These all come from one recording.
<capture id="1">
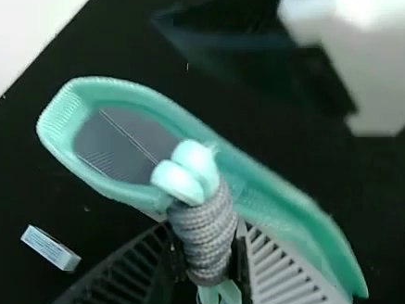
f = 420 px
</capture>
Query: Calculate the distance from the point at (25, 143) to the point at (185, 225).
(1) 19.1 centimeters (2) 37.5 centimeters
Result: 2
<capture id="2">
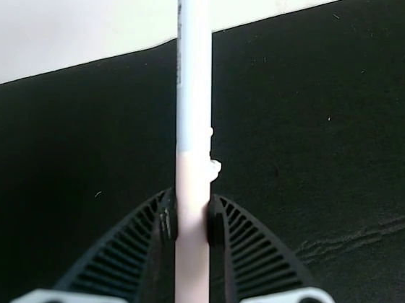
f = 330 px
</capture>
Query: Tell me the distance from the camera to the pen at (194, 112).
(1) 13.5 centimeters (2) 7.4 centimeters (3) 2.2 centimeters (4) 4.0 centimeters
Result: 1
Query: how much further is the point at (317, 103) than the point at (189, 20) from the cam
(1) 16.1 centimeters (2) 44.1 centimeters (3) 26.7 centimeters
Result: 3
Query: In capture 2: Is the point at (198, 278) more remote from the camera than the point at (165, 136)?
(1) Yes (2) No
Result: 2
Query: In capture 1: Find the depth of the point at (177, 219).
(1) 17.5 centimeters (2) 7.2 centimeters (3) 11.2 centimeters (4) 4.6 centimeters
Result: 3
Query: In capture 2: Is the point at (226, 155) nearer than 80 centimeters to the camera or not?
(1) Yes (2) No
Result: 1
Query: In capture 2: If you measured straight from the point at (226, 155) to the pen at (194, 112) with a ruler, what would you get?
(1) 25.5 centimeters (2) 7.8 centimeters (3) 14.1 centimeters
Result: 1
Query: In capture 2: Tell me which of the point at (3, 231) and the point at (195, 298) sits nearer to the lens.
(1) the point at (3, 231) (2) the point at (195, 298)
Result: 2
